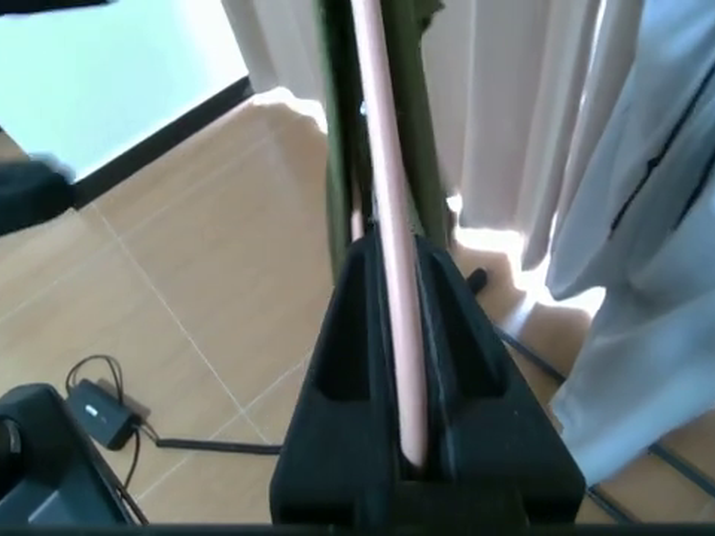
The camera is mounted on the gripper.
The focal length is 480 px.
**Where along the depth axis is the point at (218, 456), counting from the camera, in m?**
approx. 1.138 m

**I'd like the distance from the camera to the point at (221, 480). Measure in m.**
approx. 1.106 m

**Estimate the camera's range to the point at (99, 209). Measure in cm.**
approx. 171.9 cm

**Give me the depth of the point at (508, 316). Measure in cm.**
approx. 117.4 cm

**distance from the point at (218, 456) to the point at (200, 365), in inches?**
approx. 9.9 in

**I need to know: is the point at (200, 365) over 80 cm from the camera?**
yes

